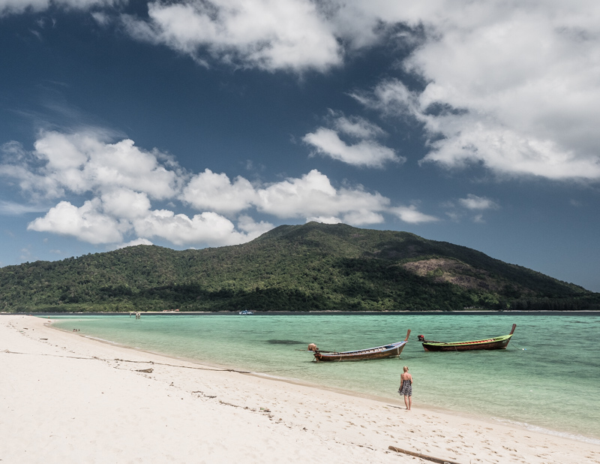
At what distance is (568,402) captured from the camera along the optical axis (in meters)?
16.6

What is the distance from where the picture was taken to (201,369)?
22703mm

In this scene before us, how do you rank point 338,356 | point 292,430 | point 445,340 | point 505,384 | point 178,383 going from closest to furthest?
point 292,430 < point 178,383 < point 505,384 < point 338,356 < point 445,340

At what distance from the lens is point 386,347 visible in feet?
91.2

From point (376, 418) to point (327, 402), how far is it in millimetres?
3092

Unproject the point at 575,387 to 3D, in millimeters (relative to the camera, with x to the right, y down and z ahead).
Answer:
(15391, 8648, 19516)

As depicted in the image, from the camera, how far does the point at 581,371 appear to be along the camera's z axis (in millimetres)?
23922

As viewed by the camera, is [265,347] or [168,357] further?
[265,347]

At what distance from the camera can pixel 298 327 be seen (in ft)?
216

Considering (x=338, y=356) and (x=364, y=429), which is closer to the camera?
(x=364, y=429)

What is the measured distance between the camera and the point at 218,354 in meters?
31.7

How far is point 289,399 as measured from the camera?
15219mm

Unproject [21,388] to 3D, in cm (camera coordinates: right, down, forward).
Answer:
(-919, 516, 1152)

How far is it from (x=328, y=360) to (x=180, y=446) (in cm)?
2057

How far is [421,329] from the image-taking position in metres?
63.2

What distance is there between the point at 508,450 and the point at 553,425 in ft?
17.3

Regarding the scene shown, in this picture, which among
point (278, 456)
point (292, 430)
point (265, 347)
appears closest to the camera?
point (278, 456)

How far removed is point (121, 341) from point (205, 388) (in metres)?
30.7

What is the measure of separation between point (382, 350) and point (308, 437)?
20.0 m

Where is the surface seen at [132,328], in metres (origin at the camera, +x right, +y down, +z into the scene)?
(-30.88, 17.75, 64.38)

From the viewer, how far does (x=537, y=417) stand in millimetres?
14500

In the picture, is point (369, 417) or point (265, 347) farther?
point (265, 347)

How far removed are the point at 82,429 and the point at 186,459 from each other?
3.07 meters
